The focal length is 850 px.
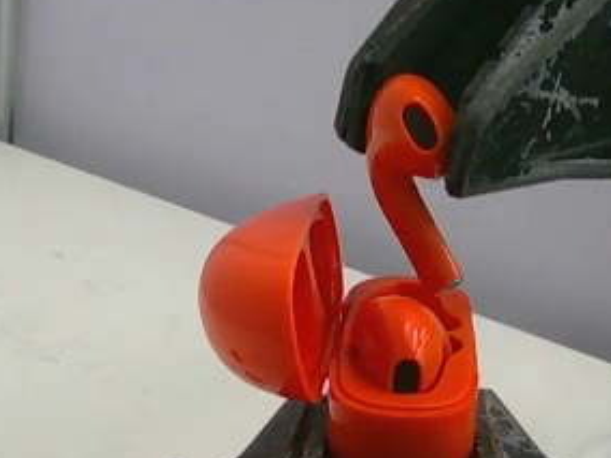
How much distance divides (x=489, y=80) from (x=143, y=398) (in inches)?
19.17

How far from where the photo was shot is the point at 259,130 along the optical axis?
0.839m

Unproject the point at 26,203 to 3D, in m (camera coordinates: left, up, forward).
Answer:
(0.246, 0.021, 0.790)

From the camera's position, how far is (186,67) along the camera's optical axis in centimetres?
84.8

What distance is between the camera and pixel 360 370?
110 millimetres

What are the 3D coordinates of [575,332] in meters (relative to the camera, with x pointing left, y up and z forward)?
(-0.260, -0.099, 0.785)

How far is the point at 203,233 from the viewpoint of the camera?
80.6 centimetres

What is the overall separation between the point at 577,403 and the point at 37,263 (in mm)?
449

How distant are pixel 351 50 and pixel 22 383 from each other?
41.3 centimetres

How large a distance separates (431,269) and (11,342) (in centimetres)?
51.9

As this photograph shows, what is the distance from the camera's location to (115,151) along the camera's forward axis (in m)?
0.905

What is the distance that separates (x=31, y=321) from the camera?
2.034 ft

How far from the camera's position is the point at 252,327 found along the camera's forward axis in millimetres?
107

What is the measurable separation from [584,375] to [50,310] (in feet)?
1.436

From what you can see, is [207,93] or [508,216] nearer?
[508,216]

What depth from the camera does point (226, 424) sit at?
55.3 centimetres

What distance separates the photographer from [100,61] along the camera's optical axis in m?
0.880

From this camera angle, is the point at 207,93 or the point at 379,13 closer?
the point at 379,13

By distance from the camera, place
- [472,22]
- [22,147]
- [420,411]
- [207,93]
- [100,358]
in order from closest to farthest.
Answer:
[420,411]
[472,22]
[100,358]
[207,93]
[22,147]

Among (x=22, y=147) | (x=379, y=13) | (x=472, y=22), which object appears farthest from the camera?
(x=22, y=147)

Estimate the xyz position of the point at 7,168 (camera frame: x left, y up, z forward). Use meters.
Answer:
(0.282, 0.055, 0.848)

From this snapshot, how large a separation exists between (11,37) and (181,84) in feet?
0.611
